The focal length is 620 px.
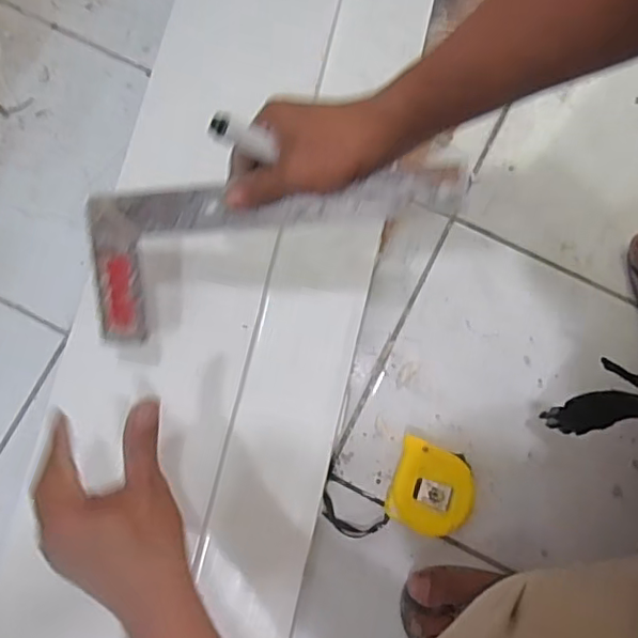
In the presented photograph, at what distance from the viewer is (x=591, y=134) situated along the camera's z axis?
0.674m

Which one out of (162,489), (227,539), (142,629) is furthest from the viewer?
(227,539)

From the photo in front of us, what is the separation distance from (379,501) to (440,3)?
0.529 metres

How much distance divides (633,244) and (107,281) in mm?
516

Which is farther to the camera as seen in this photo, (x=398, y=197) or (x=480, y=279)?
(x=480, y=279)

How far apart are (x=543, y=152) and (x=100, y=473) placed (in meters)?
0.553

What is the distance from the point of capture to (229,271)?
1.918 ft

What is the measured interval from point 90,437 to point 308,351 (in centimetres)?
21.9

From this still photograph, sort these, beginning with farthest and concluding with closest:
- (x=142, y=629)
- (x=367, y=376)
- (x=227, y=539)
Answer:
1. (x=367, y=376)
2. (x=227, y=539)
3. (x=142, y=629)

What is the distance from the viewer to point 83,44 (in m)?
0.676

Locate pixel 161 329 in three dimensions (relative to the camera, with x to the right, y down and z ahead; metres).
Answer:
(-0.147, 0.010, 0.573)

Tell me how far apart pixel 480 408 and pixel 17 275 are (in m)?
0.494

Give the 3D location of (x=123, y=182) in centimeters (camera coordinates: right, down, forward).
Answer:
(-21.2, -14.8, 65.5)

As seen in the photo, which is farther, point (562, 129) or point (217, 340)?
point (562, 129)

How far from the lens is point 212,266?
0.580 metres

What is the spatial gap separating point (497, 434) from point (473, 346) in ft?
0.294

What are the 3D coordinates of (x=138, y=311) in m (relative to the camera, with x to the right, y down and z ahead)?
(-0.148, -0.006, 0.500)

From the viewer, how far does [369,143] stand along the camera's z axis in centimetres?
41.1

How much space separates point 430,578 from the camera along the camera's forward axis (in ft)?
1.867

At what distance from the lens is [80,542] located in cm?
38.2

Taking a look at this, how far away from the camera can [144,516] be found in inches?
15.59

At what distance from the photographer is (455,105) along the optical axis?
39.5 cm
